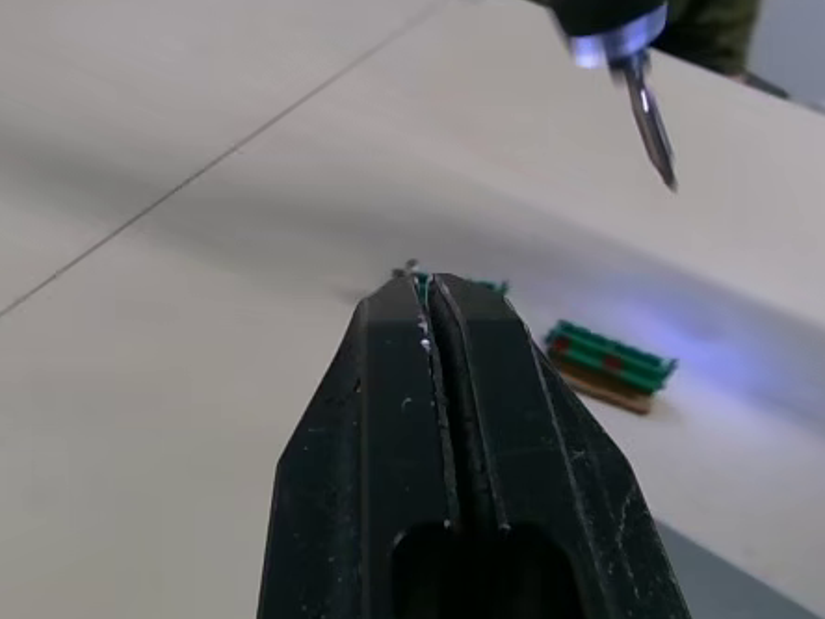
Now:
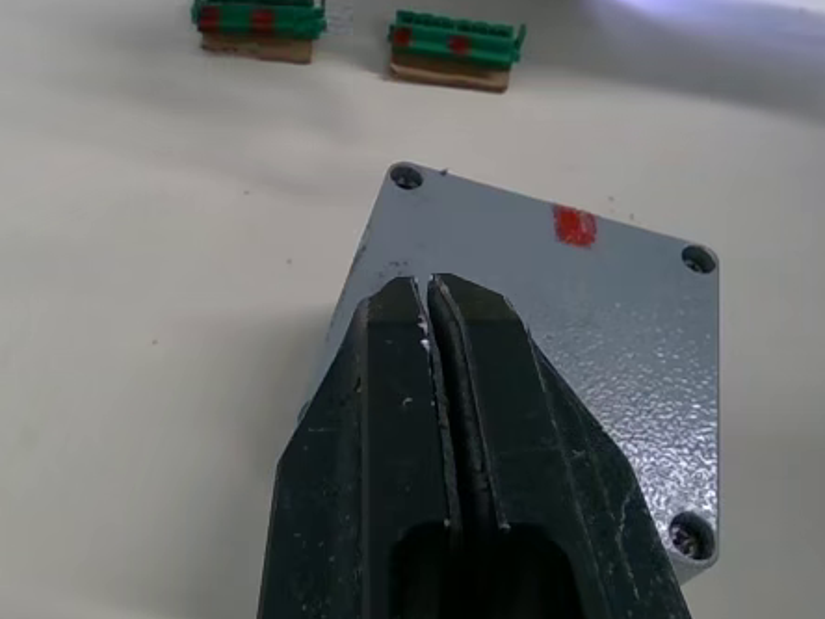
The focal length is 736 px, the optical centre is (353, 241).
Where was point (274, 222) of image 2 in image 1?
hidden
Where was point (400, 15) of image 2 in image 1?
[561, 324]
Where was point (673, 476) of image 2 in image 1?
out of view
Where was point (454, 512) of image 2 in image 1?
on the gripper
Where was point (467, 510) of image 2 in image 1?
on the gripper
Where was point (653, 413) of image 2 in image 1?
out of view
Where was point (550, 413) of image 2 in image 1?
on the gripper
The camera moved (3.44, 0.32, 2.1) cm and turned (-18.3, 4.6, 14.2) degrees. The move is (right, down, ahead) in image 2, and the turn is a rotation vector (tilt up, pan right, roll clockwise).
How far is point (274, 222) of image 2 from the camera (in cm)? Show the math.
In image 1: hidden, so can't triangulate
Estimated depth: about 21.6 cm
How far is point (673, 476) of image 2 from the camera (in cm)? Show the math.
In image 1: out of view, so can't triangulate
Estimated depth: about 11.9 cm
